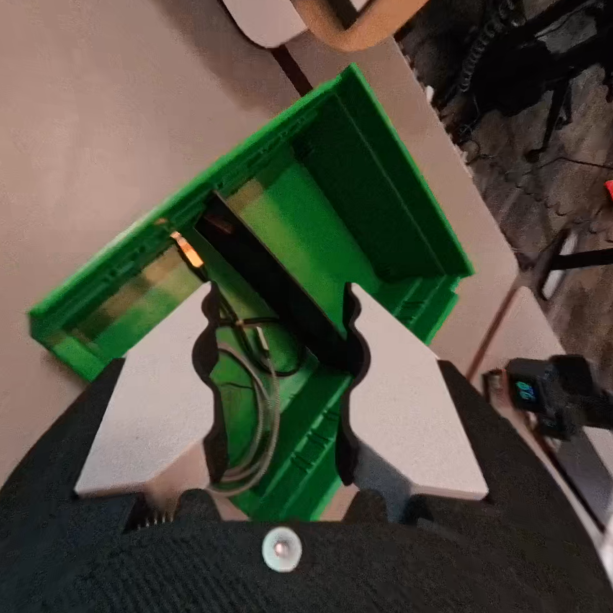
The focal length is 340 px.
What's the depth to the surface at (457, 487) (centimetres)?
approximately 6 cm

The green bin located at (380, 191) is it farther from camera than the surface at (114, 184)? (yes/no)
yes

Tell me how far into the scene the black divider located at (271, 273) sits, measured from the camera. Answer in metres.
approximately 0.27 m

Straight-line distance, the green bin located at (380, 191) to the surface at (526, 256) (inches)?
approximately 80 in

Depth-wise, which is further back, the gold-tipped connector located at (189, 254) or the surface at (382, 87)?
the surface at (382, 87)

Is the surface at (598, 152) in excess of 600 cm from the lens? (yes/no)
no

